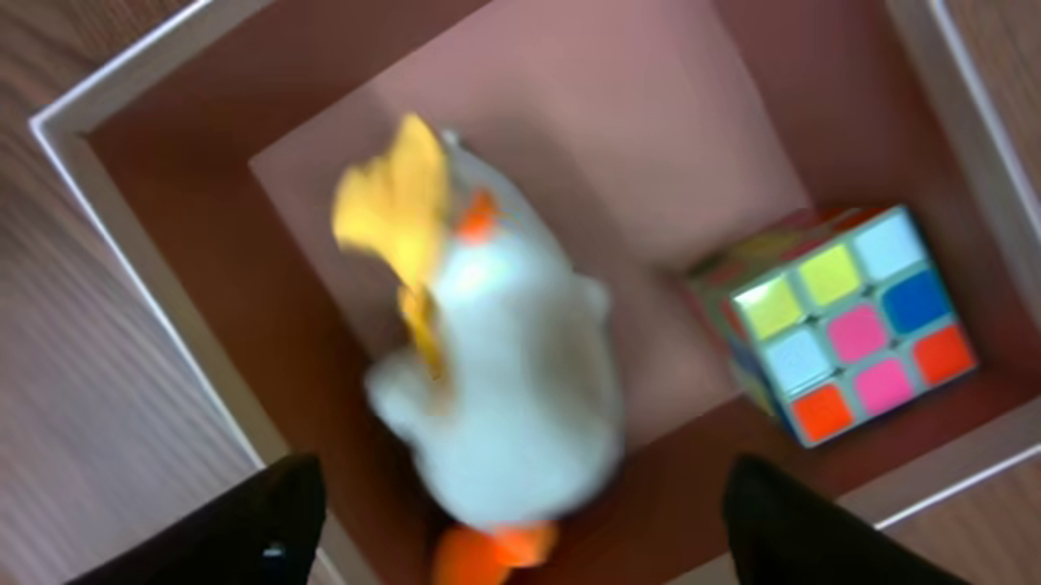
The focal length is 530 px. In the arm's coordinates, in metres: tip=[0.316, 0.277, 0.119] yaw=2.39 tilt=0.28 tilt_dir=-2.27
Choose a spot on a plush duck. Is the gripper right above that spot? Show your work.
Plush duck: pixel (496, 397)
Where the gripper would land: (519, 379)
Gap right in the image ≈ -0.006 m
Gap up in the image ≈ -0.005 m
Image right, in the arm's axes = (cos(yaw), sin(yaw)) = (cos(2.39), sin(2.39)) = (-0.731, 0.683)
Image up, in the arm's axes = (-sin(yaw), cos(yaw)) = (-0.683, -0.731)
Move = gap right × image right + gap up × image up = -0.006 × (-0.731, 0.683) + (-0.005) × (-0.683, -0.731) = (0.008, 0.000) m
New position = tip + move = (0.316, 0.277) + (0.008, 0.000) = (0.324, 0.277) m
Distance to move = √(0.008² + 0.000²) = 0.008 m
Lined up (within 0.02 m)? 0.008 < 0.02, so yes
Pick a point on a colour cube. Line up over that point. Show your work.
Colour cube: pixel (822, 299)
Where the gripper would land: (519, 379)
Gap right in the image ≈ 0.094 m
Gap up in the image ≈ 0.022 m
Image right, in the arm's axes = (cos(yaw), sin(yaw)) = (cos(2.39), sin(2.39)) = (-0.731, 0.683)
Image up, in the arm's axes = (-sin(yaw), cos(yaw)) = (-0.683, -0.731)
Move = gap right × image right + gap up × image up = 0.094 × (-0.731, 0.683) + 0.022 × (-0.683, -0.731) = (-0.084, 0.048) m
New position = tip + move = (0.316, 0.277) + (-0.084, 0.048) = (0.232, 0.325) m
Distance to move = √((-0.084)² + 0.048²) = 0.097 m
Lined up already (within 0.02 m)? 0.097 ≥ 0.02, so no
